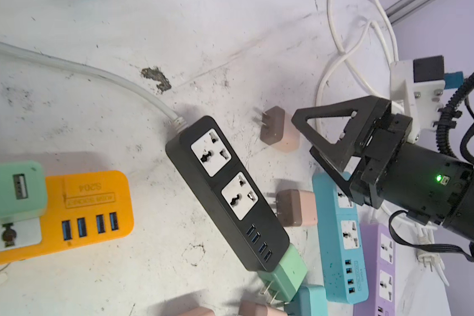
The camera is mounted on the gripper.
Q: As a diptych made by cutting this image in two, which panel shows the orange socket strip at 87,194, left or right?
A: left
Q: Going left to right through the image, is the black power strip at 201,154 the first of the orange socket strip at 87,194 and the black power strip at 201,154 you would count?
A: no
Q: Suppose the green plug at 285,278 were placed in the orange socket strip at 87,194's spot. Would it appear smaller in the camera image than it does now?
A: no
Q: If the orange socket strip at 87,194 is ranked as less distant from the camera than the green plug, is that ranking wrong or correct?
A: correct
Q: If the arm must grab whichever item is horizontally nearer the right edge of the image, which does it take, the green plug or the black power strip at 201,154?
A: the green plug
